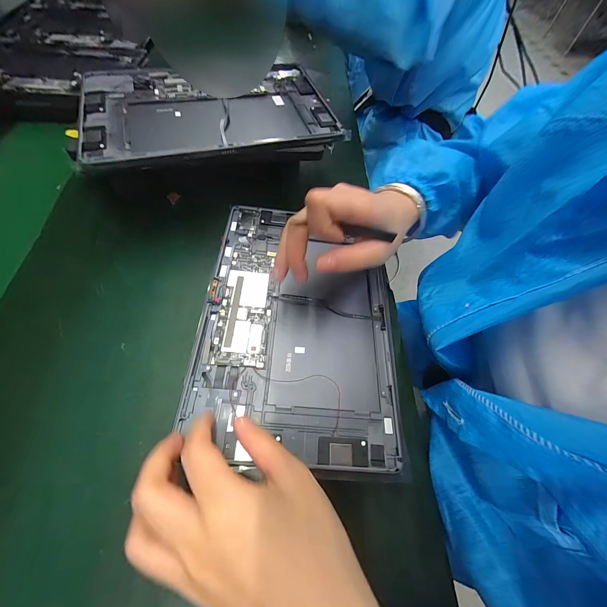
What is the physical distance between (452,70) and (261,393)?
2.424 feet

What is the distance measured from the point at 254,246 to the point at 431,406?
0.754 ft

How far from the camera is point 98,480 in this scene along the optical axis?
0.212 metres

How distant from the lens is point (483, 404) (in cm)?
19.9

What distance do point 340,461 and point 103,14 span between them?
971mm

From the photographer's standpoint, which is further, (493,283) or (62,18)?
(62,18)

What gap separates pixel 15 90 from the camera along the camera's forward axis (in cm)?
43.1

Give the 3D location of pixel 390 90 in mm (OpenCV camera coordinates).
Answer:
(184, -452, 606)

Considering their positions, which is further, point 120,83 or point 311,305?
point 120,83

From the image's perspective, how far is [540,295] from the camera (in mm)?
185

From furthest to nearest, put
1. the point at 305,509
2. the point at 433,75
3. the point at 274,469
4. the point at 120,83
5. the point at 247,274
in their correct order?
the point at 433,75 → the point at 120,83 → the point at 247,274 → the point at 274,469 → the point at 305,509

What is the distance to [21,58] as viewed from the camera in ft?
1.602

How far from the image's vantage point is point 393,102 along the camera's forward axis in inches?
25.23

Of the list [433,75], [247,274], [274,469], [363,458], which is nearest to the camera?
[274,469]

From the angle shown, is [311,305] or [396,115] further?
[396,115]

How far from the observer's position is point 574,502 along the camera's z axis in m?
0.151

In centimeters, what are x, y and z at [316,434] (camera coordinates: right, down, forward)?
(0.9, 9.8, 21.5)

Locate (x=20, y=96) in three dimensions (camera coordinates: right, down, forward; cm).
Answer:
(-42.8, -31.3, 43.1)

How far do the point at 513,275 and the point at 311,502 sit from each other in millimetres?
215

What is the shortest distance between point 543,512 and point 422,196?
245 millimetres

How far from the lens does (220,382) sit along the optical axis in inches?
9.30

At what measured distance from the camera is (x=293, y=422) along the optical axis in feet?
0.717

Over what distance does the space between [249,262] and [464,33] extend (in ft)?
2.108
